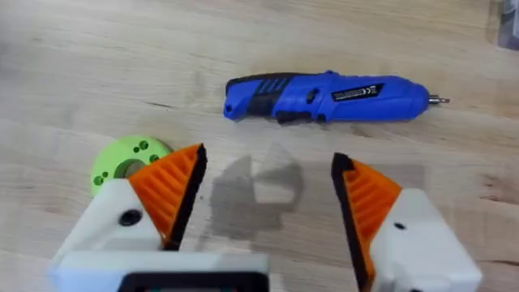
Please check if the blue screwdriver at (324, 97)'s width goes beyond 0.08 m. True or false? false
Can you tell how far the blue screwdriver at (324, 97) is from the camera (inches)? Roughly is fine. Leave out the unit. 11
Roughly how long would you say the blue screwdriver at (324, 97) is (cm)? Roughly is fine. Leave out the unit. 20
